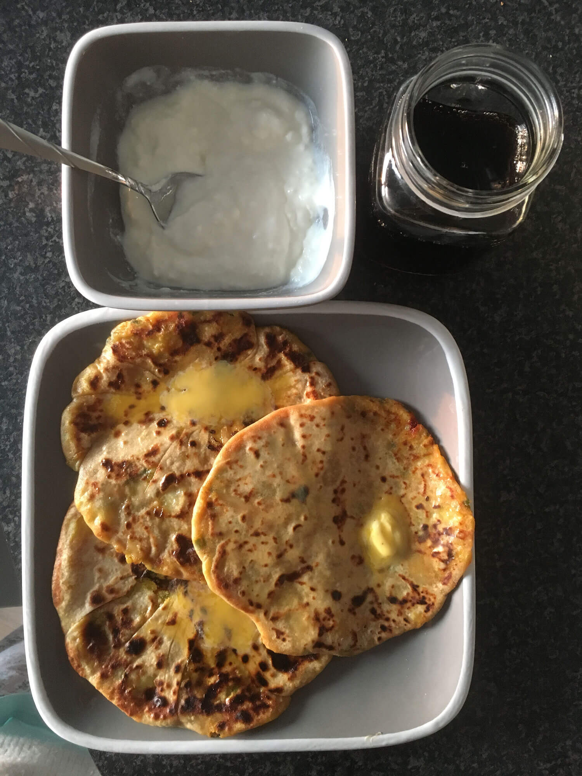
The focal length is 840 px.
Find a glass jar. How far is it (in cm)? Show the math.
Location: (437, 194)
Endpoints: (405, 234), (526, 59)
Size in pixels = √((526 - 405)² + (234 - 59)²) = 213 px
Real size ≈ 10.2 cm
Distance = focal length · real size / size in pixels = 840 · 10.2 / 213 = 40.2 cm
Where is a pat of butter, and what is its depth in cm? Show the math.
Location: (216, 393)
Endpoints: (160, 395), (271, 392)
Size in pixels = √((271 - 160)² + (395 - 392)²) = 111 px
Real size ≈ 6.1 cm
Distance = focal length · real size / size in pixels = 840 · 6.1 / 111 = 46.2 cm
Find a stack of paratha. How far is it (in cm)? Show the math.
Location: (242, 520)
Endpoints: (62, 530), (472, 514)
Size in pixels = √((472 - 62)² + (530 - 514)²) = 410 px
Real size ≈ 22.4 cm
Distance = focal length · real size / size in pixels = 840 · 22.4 / 410 = 45.9 cm
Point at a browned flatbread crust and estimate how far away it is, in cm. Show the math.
Location: (323, 522)
Endpoints: (194, 538), (469, 510)
Size in pixels = √((469 - 194)² + (538 - 510)²) = 276 px
Real size ≈ 14.9 cm
Distance = focal length · real size / size in pixels = 840 · 14.9 / 276 = 45.3 cm
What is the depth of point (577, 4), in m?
0.480
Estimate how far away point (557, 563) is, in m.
0.491
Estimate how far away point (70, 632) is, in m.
0.459
